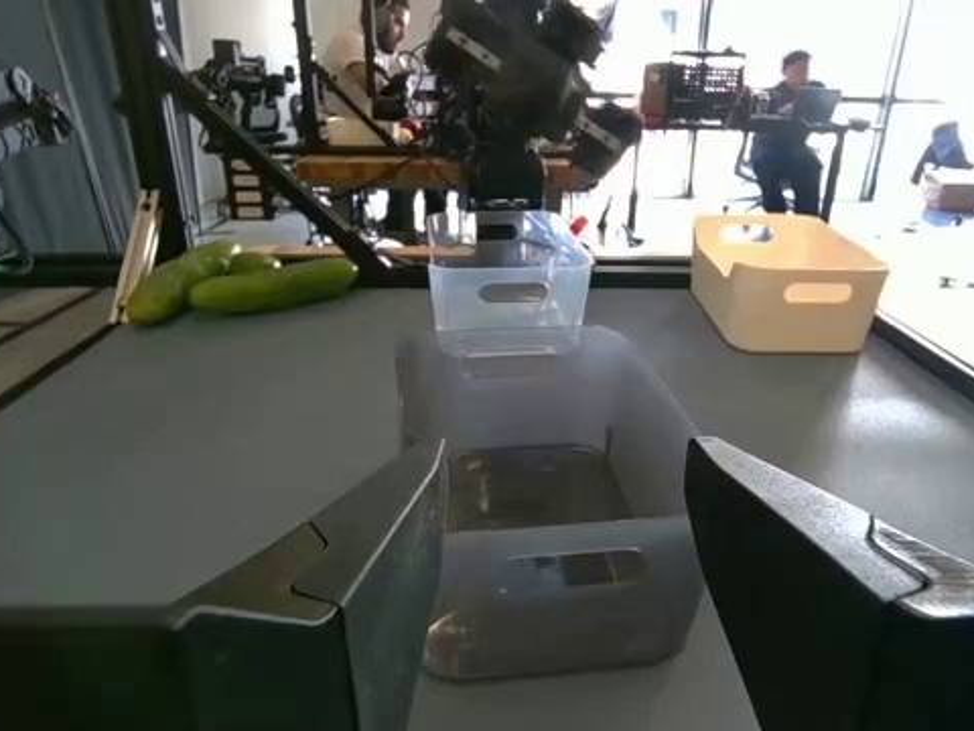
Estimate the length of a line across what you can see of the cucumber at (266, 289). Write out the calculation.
Real size ≈ 16.6 cm
Edge pixels: (189, 304), (355, 274)
Size in pixels = √((355 − 189)² + (304 − 274)²) = 169 px
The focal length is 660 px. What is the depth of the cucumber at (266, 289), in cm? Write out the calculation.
Depth = focal length × real size ÷ size in pixels = 660 × 16.6 ÷ 169 = 64.8 cm
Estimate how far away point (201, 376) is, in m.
0.531
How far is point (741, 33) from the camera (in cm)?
323.8
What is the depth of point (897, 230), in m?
3.443
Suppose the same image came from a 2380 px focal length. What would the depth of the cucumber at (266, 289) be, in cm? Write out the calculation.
Depth = focal length × real size ÷ size in pixels = 2380 × 16.6 ÷ 169 = 233.8 cm
